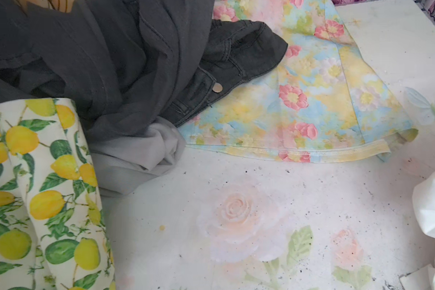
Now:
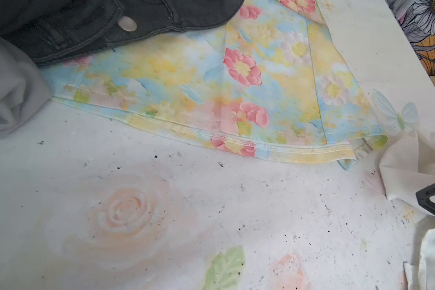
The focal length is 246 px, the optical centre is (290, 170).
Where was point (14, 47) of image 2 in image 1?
[165, 119]
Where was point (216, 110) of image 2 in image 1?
[279, 132]
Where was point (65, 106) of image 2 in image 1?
[192, 148]
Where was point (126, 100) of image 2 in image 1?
[223, 137]
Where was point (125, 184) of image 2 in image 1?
[232, 192]
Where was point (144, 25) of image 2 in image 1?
[226, 85]
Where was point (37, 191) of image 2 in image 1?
[188, 201]
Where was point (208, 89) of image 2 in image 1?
[271, 119]
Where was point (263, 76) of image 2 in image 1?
[308, 99]
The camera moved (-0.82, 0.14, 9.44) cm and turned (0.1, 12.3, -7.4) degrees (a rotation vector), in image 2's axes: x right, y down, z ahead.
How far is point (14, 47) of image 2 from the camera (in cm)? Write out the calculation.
Match in image 1: (165, 119)
Lens distortion: small, but non-square pixels can throw off triangulation
Depth by eye ≈ 18.6 cm
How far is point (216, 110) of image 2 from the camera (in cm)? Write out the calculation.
Match in image 1: (279, 132)
Lens distortion: small
Without the rotation = (279, 132) rotated by (-0.1, -12.3, 7.4) degrees = (230, 127)
Disparity in y = 127 - 110 = 17 px
Pixels from centre = 127 - 170 = -43 px
Depth = (focal length · move down - pixels from centre · move ahead) / disparity = (246 · 0.14 - (-43) · 9.44) / 17 = (34.44 - (-405.92)) / 17 = 440.36 / 17 = 25.9 cm
